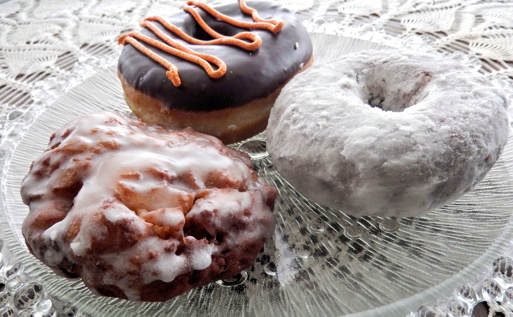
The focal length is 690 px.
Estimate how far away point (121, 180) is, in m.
0.250
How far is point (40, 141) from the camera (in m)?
0.336
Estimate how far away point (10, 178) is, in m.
0.314
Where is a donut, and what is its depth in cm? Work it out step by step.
Pixel: (142, 208)
Endpoints: (21, 193), (273, 221)
Size in pixels = √((273 − 21)² + (221 − 193)²) = 254 px
Physical size ≈ 9.3 cm
Depth = focal length × physical size / size in pixels = 690 × 9.3 / 254 = 25.3 cm
